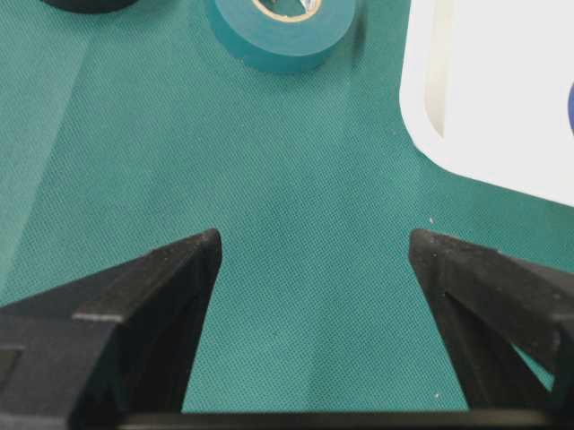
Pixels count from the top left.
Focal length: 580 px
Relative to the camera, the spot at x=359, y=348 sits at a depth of 26 centimetres.
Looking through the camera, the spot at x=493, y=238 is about 29 centimetres away.
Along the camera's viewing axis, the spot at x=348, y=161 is 28 centimetres out.
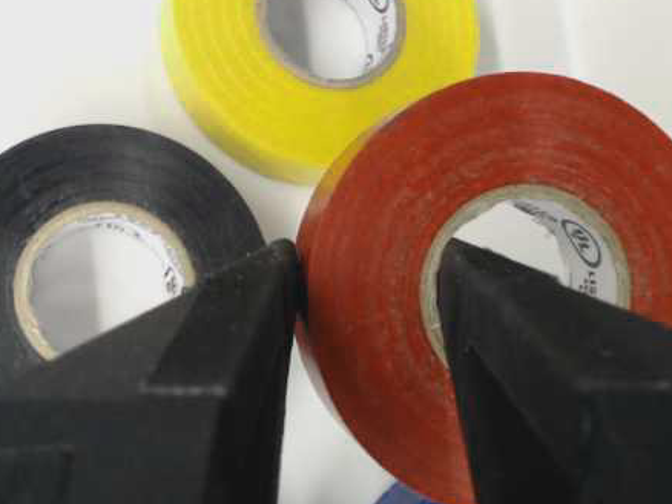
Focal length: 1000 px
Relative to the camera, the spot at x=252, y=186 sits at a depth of 24 centimetres.
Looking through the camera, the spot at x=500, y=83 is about 15 centimetres away.
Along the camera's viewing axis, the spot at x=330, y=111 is 23 centimetres out.
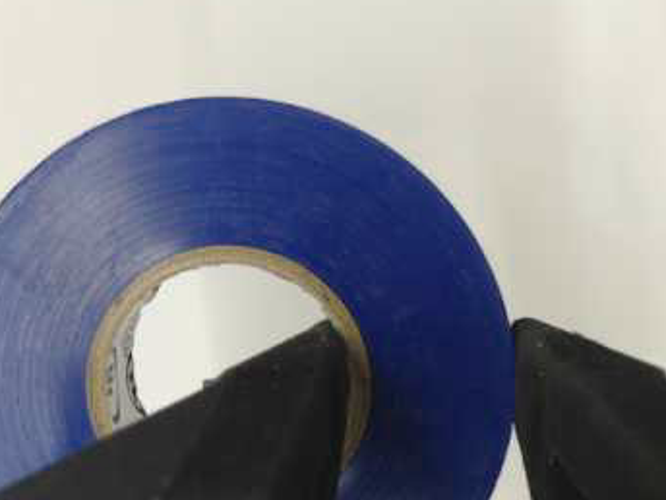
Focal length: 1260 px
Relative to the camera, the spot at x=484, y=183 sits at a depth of 26 centimetres.
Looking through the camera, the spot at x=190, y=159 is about 15 centimetres away.
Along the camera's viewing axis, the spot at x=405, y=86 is 26 centimetres out.
